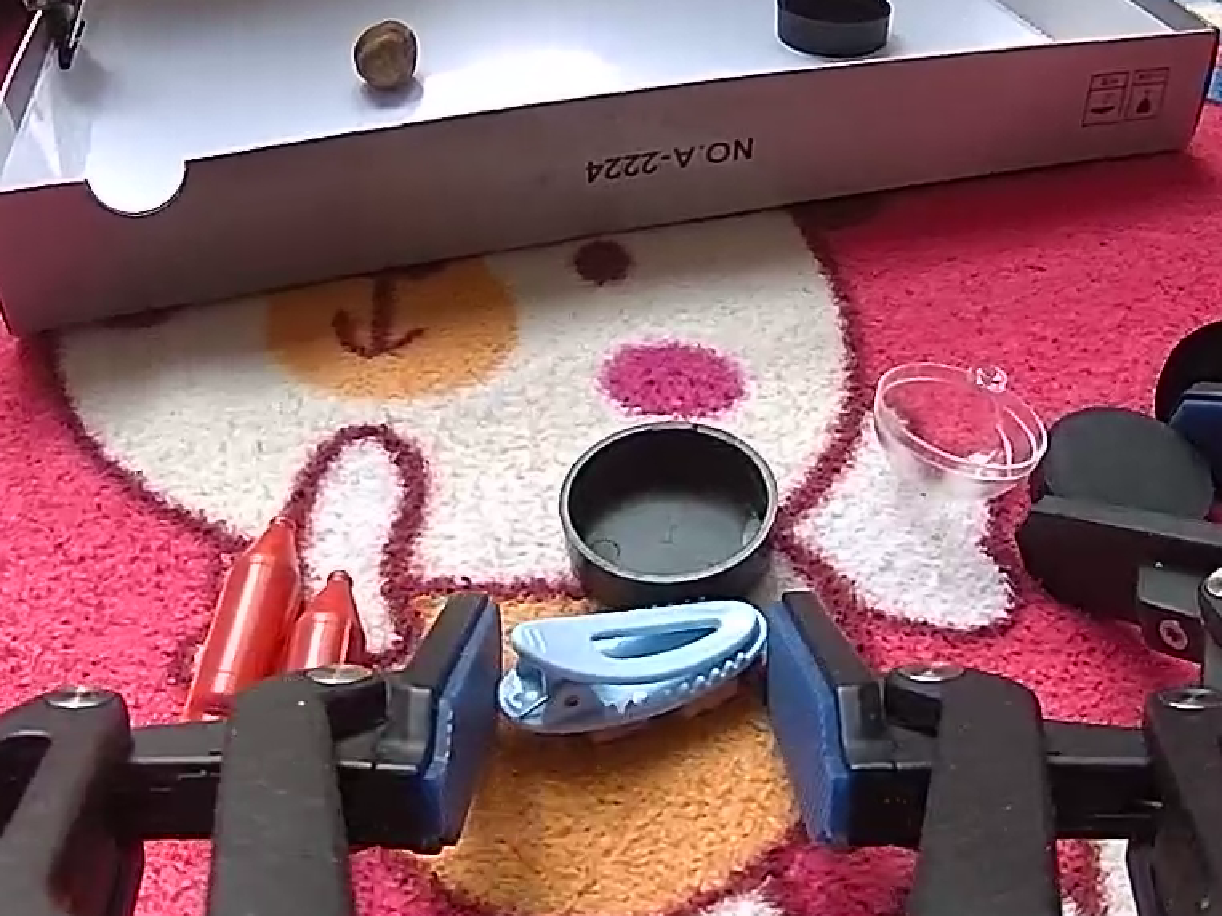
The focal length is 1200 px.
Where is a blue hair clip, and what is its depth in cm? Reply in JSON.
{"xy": [615, 670], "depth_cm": 15.3}
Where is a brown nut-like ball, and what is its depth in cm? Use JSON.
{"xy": [385, 56], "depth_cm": 30.9}
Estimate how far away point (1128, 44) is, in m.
0.270
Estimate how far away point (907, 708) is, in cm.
10.4
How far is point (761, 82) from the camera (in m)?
0.248
